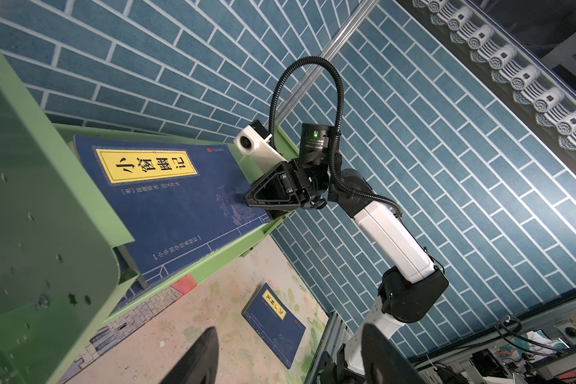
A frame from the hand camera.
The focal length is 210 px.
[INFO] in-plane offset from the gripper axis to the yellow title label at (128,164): 5.9 inches to the left; 1.3 inches up.
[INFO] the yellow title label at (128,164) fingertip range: 8.3 inches.
